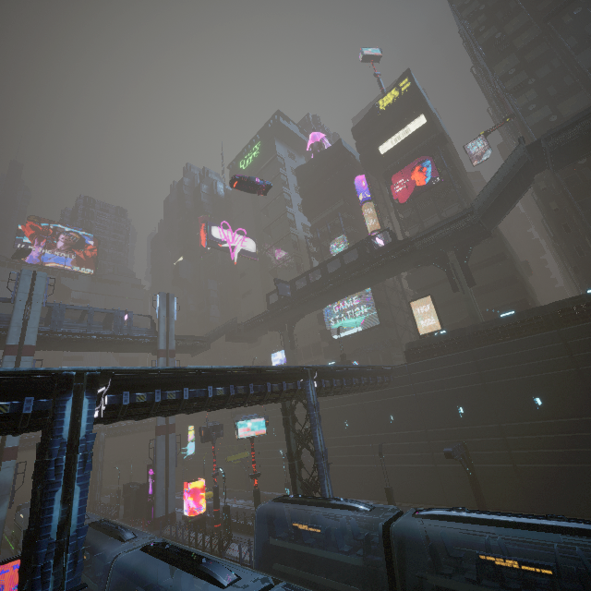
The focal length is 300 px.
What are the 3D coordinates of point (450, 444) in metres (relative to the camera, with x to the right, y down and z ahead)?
(13.32, 12.85, 25.45)

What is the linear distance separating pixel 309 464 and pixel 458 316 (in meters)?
25.4

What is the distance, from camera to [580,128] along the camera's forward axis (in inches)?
922

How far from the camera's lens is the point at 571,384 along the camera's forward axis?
21.0m

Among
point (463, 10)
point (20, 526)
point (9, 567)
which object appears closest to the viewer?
point (20, 526)

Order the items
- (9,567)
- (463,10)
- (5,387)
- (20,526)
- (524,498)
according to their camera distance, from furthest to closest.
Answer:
(463,10), (9,567), (20,526), (524,498), (5,387)

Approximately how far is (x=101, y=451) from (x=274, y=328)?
37084 mm

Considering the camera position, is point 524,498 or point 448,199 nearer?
point 524,498

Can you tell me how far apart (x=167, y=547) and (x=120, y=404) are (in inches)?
227

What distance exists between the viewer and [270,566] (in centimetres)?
1588

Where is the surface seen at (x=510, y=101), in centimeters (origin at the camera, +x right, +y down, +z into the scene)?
(2536, -2296, 3491)

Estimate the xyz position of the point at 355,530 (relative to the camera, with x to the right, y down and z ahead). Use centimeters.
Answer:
(282, 1097, 1379)

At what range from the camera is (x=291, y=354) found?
45.6m

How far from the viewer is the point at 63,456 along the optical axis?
34.9 ft

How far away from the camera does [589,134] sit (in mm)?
23703

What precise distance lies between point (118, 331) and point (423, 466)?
36162mm

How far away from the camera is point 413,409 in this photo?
28250 millimetres

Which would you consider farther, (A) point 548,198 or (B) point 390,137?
(B) point 390,137

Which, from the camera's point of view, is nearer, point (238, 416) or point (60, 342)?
point (60, 342)

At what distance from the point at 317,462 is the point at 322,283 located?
23360 mm

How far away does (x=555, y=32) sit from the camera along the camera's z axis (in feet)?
109

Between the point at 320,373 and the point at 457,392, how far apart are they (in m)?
13.1

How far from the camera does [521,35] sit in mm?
37188
